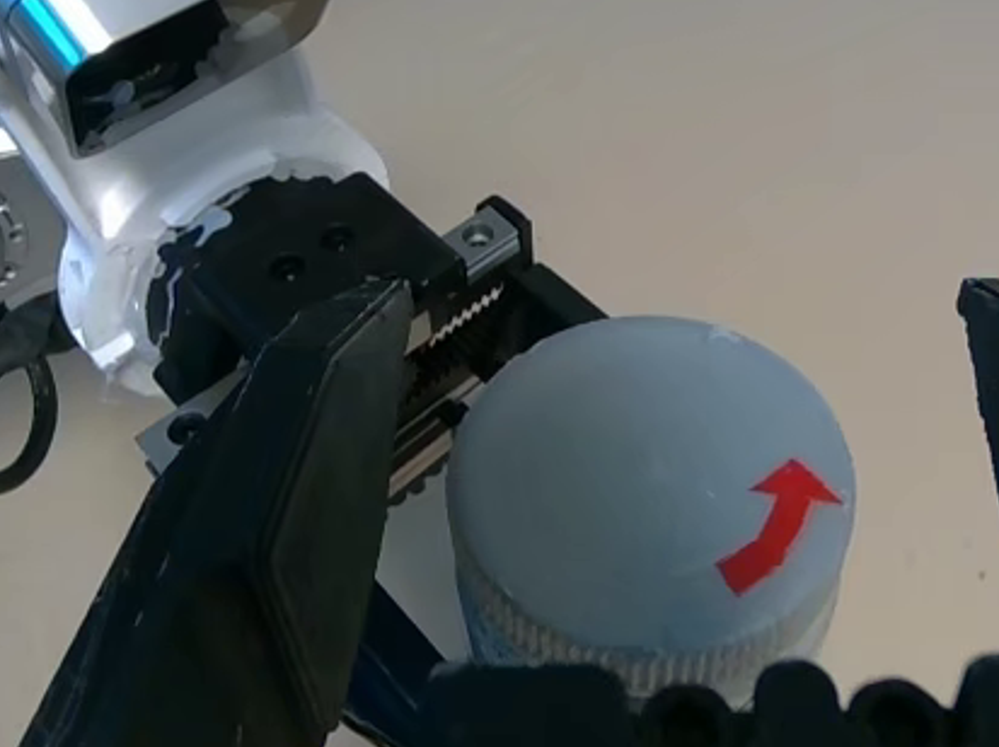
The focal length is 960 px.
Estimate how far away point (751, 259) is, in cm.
44.8
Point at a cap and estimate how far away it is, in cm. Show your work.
Location: (654, 516)
Opposite edges: (451, 459), (845, 551)
Size in pixels = sqrt((845 - 451)**2 + (551 - 459)**2) = 405 px
True size ~ 5.1 cm
Distance = focal length * true size / size in pixels = 960 * 5.1 / 405 = 12.1 cm
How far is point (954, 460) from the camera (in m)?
0.359
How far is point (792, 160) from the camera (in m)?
0.512
